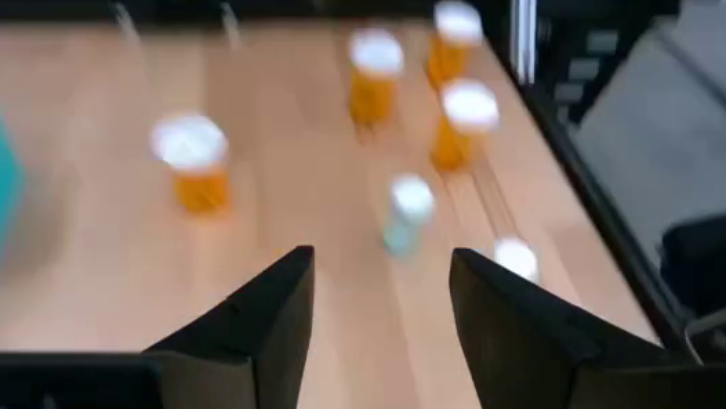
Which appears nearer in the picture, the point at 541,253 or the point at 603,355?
the point at 603,355

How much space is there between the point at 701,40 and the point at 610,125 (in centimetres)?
91.8

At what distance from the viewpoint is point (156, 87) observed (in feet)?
1.373

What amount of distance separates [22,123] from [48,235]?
12.8cm

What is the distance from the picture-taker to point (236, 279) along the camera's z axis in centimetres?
31.4

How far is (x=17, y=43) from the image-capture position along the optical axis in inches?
16.93

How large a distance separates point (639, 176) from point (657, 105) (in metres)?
0.460

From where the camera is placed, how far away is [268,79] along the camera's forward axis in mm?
446

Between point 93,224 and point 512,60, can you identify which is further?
point 512,60

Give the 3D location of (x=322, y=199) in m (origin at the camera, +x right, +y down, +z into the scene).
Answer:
(-0.034, -0.004, 0.366)

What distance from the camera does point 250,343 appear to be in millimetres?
62

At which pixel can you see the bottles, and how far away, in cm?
[192, 160], 29.0 cm

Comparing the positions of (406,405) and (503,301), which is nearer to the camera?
(503,301)

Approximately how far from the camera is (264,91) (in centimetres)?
43.4

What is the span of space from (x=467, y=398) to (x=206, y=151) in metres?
0.233

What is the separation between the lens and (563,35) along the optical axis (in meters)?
0.600

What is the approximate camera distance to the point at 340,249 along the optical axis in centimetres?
34.0

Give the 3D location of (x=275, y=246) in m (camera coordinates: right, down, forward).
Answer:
(-0.066, 0.032, 0.335)
